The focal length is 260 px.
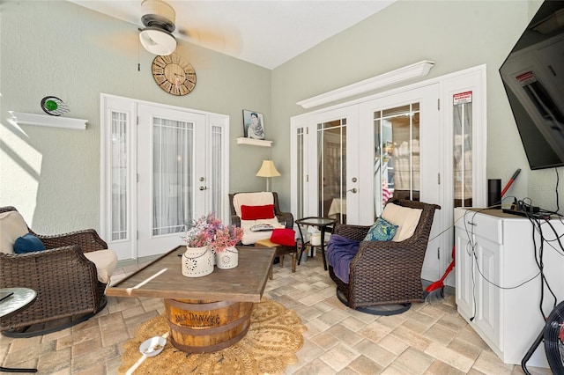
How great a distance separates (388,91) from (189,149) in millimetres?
2918

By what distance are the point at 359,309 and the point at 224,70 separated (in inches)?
157

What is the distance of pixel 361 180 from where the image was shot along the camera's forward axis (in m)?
3.39

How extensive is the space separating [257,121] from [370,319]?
143 inches

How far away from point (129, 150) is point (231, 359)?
2974 millimetres

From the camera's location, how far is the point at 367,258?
2.15 m

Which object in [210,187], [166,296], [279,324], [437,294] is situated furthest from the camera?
[210,187]

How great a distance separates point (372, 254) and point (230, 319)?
48.7 inches

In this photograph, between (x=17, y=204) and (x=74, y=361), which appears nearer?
(x=74, y=361)

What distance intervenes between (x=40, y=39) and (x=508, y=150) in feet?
16.1

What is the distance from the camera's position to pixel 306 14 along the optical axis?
3260mm

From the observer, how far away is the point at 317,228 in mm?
3387

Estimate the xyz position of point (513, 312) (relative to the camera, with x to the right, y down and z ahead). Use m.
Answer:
(1.39, 0.75, 1.54)

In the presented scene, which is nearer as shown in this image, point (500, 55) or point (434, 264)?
point (500, 55)

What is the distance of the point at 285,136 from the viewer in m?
4.59

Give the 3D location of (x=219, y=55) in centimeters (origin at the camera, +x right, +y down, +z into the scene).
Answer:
(-102, -219, 421)

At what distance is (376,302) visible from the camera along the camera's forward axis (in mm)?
2180

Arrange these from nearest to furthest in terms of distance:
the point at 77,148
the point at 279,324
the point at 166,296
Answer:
the point at 166,296 → the point at 279,324 → the point at 77,148

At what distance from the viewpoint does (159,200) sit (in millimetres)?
3715

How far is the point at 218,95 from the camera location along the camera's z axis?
4223 mm

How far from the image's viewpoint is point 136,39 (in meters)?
3.45

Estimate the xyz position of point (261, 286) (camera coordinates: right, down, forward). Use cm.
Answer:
(-13, 62, 159)

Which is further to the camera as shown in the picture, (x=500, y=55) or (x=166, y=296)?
(x=500, y=55)
